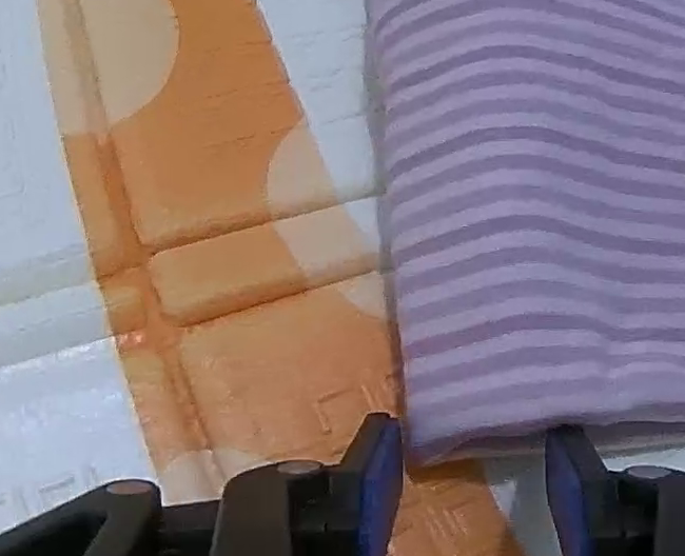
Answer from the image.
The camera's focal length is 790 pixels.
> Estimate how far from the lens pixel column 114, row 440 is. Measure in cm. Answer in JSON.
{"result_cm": 16.5}
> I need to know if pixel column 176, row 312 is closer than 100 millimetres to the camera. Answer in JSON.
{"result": false}
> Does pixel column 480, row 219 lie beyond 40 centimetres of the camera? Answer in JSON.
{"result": false}
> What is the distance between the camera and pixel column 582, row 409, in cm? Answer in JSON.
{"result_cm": 15.5}
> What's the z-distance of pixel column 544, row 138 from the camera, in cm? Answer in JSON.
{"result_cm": 17.9}
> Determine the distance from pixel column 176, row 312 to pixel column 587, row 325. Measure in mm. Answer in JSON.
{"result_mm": 94}
